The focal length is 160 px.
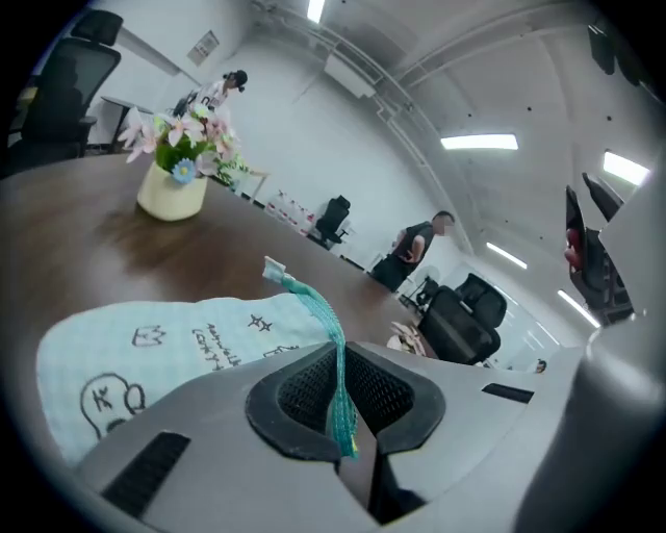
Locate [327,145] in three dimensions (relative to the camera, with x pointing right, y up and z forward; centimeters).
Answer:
(-20.2, 229.9, 258.0)

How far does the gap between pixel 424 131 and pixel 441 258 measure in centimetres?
373.5

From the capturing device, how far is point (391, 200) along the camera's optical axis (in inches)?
134.16

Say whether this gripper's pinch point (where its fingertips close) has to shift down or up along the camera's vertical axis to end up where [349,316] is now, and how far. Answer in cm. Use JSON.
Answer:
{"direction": "down", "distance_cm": 6.2}

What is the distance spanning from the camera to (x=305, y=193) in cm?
293.9

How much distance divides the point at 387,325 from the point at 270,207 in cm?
295.2

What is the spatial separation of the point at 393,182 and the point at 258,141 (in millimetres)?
2897

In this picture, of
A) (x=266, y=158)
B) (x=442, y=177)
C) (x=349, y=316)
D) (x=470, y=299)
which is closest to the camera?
(x=349, y=316)

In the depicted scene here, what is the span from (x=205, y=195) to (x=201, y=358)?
414 millimetres

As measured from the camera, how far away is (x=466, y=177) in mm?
3012

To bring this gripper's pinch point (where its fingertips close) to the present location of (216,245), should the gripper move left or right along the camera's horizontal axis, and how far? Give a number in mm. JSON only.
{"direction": "left", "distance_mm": 216}

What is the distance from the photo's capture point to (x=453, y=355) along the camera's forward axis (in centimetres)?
69.3

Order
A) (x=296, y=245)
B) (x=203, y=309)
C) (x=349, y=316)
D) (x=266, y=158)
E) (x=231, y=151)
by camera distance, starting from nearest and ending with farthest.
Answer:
(x=203, y=309)
(x=231, y=151)
(x=349, y=316)
(x=296, y=245)
(x=266, y=158)

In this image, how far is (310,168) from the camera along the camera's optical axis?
2.732 metres

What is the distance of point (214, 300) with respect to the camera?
158mm

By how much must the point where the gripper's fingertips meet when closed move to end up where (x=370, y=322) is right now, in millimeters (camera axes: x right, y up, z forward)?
(77, -92, 279)

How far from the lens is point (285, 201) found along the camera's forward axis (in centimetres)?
274.8

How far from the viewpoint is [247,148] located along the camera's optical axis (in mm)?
2263

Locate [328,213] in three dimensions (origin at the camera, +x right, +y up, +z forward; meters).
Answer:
(-0.185, 1.008, 2.979)

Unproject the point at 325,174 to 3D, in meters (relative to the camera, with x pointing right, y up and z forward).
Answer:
(-0.249, 1.798, 2.848)

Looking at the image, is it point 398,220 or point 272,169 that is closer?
point 272,169

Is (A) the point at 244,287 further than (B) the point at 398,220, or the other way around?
(B) the point at 398,220

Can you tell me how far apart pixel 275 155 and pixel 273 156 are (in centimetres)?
4.3

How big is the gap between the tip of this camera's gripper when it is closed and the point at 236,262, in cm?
22.5

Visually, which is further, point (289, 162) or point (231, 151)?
point (289, 162)

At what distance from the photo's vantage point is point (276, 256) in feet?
1.118

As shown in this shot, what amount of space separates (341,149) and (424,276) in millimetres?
3851
